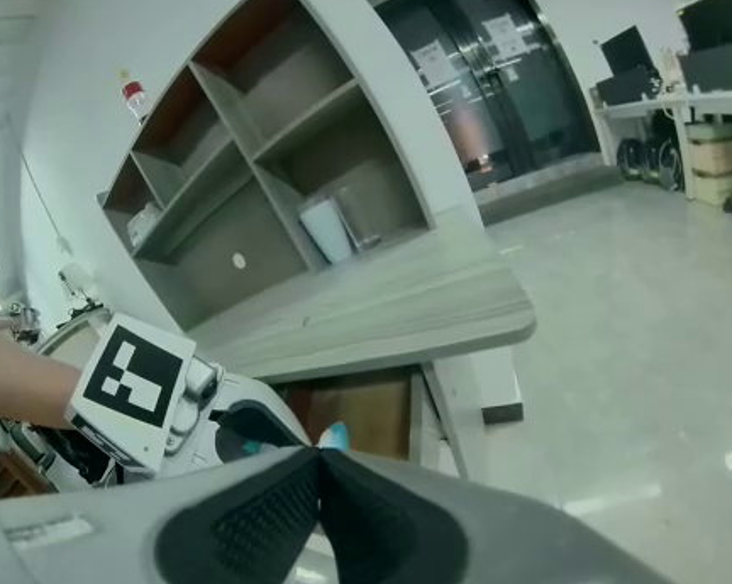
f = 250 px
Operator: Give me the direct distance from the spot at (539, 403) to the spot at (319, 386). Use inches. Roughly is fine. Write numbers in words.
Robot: Thirty-three inches.
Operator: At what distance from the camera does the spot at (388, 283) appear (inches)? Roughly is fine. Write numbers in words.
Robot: Twelve inches.
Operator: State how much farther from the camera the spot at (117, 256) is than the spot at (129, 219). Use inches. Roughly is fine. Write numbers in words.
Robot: Seven inches.
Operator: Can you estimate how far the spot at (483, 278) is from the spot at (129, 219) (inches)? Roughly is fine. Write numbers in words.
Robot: Forty-two inches.
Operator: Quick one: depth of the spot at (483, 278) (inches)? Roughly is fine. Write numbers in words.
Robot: Nine inches.
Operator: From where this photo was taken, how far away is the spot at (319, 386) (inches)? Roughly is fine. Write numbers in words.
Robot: Fourteen inches.
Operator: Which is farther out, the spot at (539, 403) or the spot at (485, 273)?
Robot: The spot at (539, 403).
